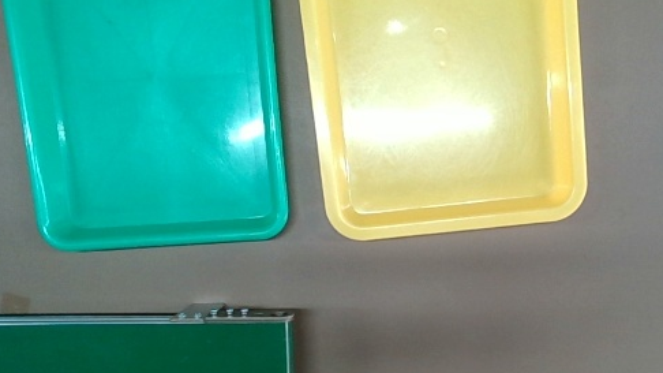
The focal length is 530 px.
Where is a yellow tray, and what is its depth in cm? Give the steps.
Position in the image: (442, 51)
Opposite edges: (310, 80), (578, 62)
Size in the image = √((578 − 310)² + (80 − 62)²) = 269 px
Physical size ≈ 26.4 cm
Distance from the camera = focal length × physical size ÷ size in the image = 530 × 26.4 ÷ 269 = 52.0 cm
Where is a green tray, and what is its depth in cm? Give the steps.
Position in the image: (139, 17)
Opposite edges: (18, 88), (275, 66)
Size in the image = √((275 − 18)² + (88 − 66)²) = 258 px
Physical size ≈ 25.2 cm
Distance from the camera = focal length × physical size ÷ size in the image = 530 × 25.2 ÷ 258 = 51.8 cm
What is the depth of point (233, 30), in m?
0.529
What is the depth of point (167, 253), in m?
0.557
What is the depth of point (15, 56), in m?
0.507
